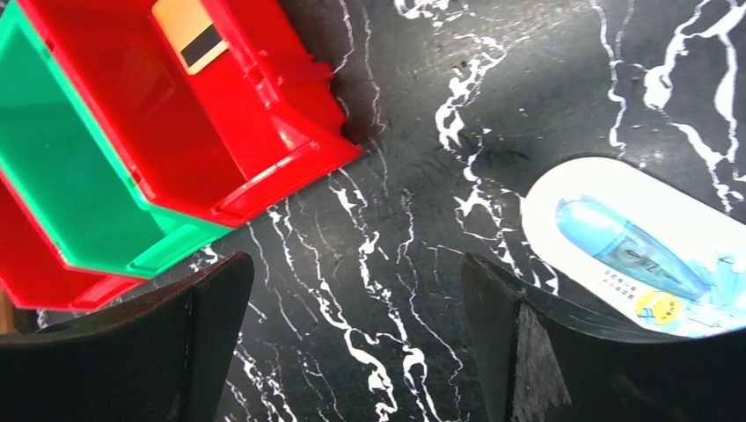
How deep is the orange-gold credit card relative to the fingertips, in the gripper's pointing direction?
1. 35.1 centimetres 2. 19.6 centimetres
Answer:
2. 19.6 centimetres
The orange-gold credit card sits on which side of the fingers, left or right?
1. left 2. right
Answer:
1. left
